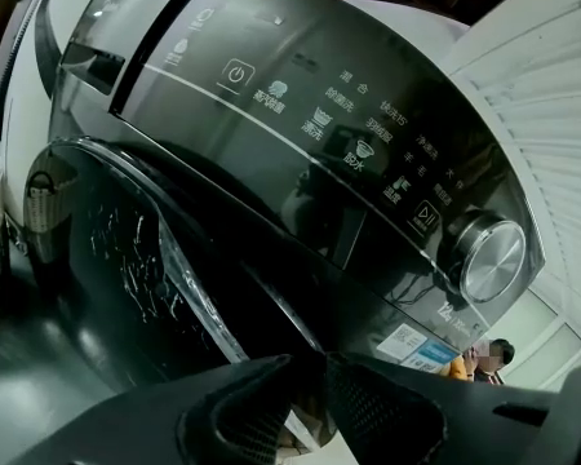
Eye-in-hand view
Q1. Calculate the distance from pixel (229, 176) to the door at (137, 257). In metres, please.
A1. 0.082

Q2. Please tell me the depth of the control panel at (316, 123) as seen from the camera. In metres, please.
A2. 0.097

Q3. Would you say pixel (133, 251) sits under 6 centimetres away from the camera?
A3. nope

